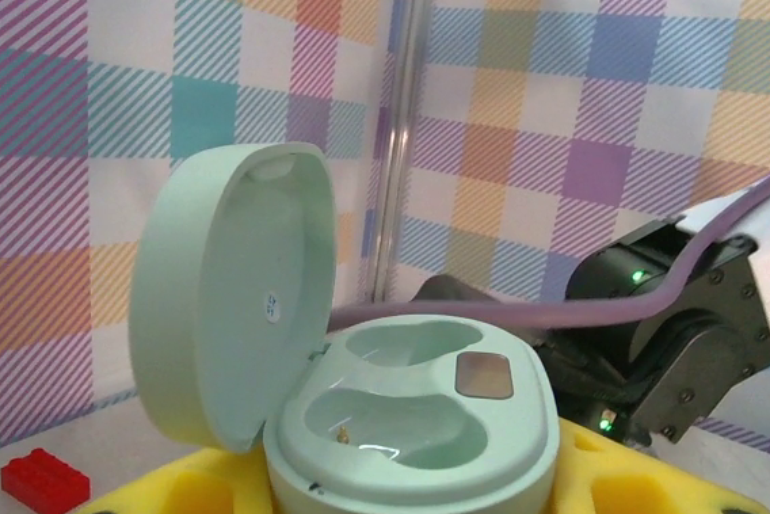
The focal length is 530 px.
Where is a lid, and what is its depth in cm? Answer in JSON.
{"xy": [233, 273], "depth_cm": 7.2}
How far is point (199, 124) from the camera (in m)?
0.598
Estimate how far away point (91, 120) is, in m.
0.496
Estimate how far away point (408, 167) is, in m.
0.942
